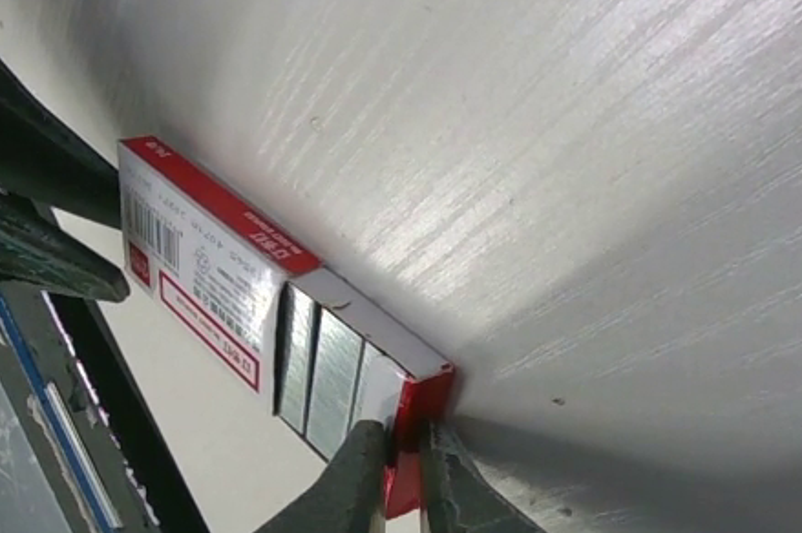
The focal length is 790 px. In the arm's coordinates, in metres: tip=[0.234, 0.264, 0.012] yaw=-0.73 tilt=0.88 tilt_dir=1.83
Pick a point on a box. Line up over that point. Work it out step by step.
Box: pixel (318, 351)
Going straight down, the gripper lands at: (400, 432)
Error right in the image ~ -0.021 m
Error up in the image ~ 0.010 m
Image right, in the arm's axes = (cos(yaw), sin(yaw)) = (cos(-0.73), sin(-0.73)) = (0.745, -0.667)
Image up, in the arm's axes = (-sin(yaw), cos(yaw)) = (0.667, 0.745)
Move = error right * image right + error up * image up = -0.021 * (0.745, -0.667) + 0.010 * (0.667, 0.745) = (-0.009, 0.021) m
Goal = tip + move = (0.234, 0.264) + (-0.009, 0.021) = (0.225, 0.285) m
Distance to move = sqrt((-0.009)**2 + 0.021**2) = 0.023 m
Already lined up (within 0.02 m)? 0.023 >= 0.02, so no
